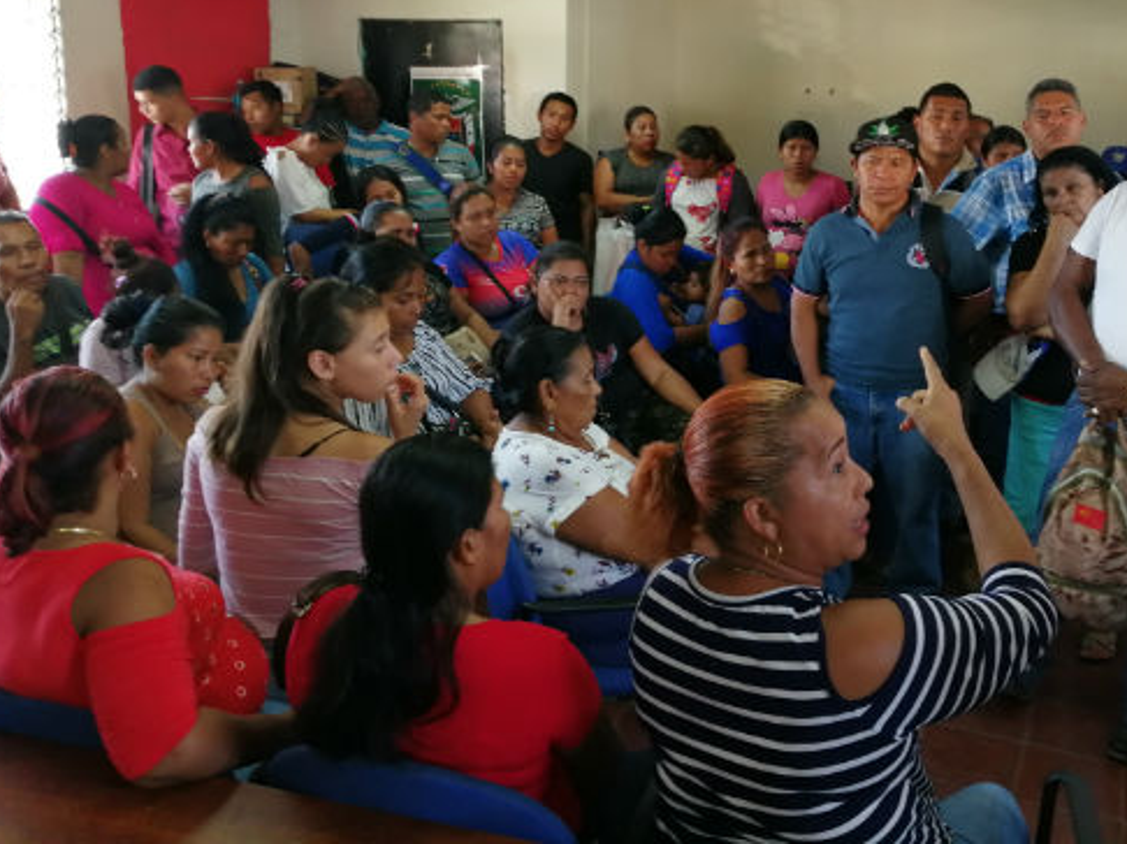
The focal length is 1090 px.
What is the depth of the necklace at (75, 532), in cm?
155.4
